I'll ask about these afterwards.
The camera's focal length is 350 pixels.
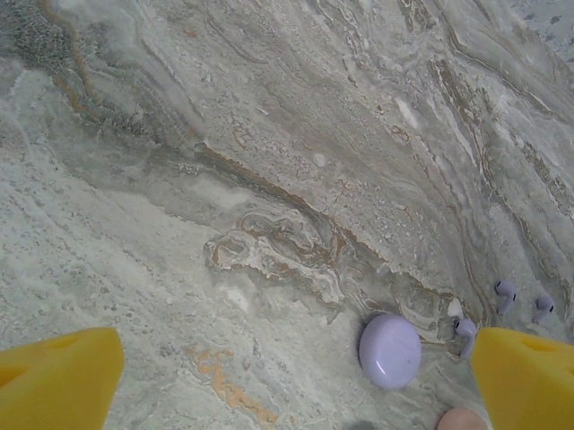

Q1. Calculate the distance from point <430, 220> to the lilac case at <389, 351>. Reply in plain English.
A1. Somewhere around 0.126 m.

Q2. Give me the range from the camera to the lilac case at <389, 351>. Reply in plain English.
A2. It's 0.237 m away.

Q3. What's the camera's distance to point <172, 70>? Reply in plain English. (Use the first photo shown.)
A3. 0.216 m from the camera.

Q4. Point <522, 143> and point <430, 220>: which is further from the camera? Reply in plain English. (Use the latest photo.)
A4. It's point <522, 143>.

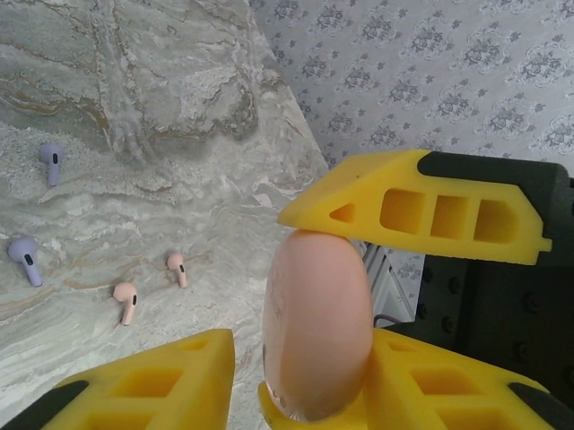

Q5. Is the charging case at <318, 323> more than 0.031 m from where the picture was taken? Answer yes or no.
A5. yes

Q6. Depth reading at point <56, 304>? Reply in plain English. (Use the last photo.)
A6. 0.241 m or so.

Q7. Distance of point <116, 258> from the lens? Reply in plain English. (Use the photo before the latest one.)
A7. Somewhere near 0.184 m.

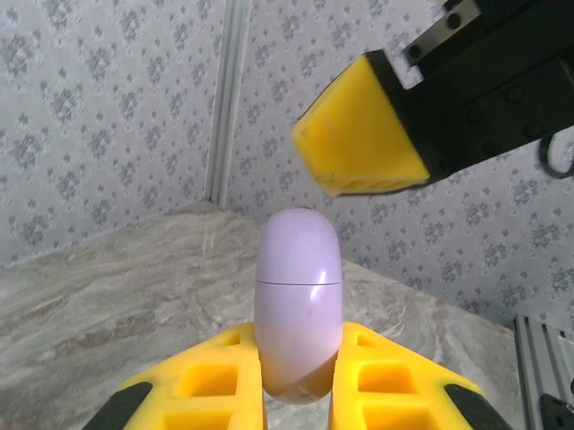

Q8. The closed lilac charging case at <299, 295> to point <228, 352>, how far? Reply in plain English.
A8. About 0.019 m.

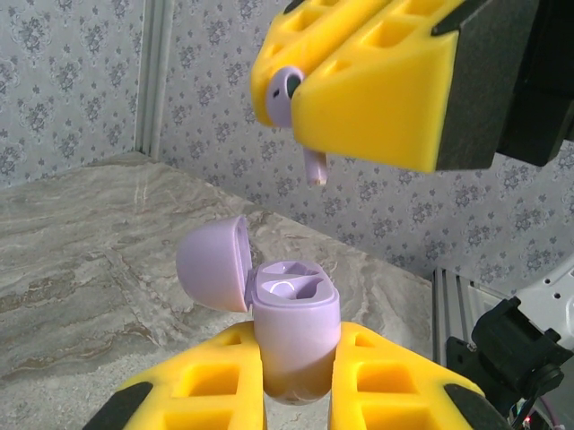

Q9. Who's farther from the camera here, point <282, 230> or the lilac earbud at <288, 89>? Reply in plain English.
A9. point <282, 230>

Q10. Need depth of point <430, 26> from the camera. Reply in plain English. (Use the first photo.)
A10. Close to 0.361 m.

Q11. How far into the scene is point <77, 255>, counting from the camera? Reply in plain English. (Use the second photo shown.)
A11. It's roughly 0.261 m from the lens.

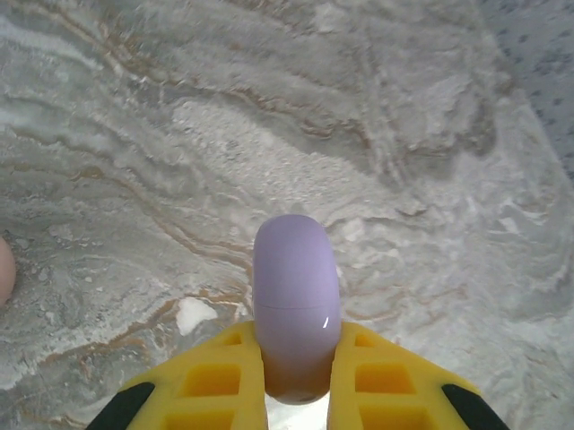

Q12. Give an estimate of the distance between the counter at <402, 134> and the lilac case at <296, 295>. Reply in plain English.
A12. roughly 0.296 m

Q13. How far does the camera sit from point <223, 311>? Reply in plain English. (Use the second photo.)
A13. Close to 0.358 m.

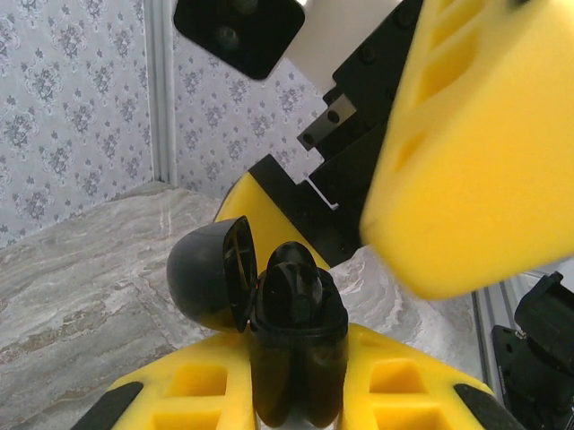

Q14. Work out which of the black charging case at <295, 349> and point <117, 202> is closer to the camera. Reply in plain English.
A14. The nearer one is the black charging case at <295, 349>.

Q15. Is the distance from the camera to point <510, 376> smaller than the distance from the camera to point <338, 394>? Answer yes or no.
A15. no

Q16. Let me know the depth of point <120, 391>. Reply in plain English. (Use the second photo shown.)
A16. Around 0.065 m.

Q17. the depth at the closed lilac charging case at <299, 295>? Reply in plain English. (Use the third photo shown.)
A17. The depth is 0.072 m.

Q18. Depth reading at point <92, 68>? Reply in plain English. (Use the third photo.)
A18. The depth is 0.552 m.

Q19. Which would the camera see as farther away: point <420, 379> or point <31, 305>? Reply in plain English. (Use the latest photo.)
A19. That's point <31, 305>.

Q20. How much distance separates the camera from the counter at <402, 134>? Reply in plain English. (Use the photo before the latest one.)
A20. 0.335 m, roughly.

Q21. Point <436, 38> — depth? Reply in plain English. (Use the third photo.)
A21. About 0.149 m from the camera.

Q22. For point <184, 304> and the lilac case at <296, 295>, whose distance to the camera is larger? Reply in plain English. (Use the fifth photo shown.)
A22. point <184, 304>

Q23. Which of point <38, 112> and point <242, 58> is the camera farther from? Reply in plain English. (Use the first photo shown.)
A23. Point <242, 58> is further.

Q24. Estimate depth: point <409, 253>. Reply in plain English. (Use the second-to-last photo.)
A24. That's 0.292 m.

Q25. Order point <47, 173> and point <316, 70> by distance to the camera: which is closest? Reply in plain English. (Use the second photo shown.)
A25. Point <47, 173> is closer.

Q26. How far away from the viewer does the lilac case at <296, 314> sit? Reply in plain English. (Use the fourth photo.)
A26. Looks like 0.073 m.

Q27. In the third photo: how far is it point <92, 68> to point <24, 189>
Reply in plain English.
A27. Estimated: 0.214 m.

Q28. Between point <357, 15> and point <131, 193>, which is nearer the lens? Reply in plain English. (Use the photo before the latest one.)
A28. Point <131, 193>.

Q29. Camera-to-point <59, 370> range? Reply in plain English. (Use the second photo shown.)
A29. Maybe 0.231 m.

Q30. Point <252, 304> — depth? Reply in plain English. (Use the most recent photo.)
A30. Around 0.074 m.

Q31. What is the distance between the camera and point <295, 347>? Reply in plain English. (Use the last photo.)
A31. About 0.064 m from the camera.

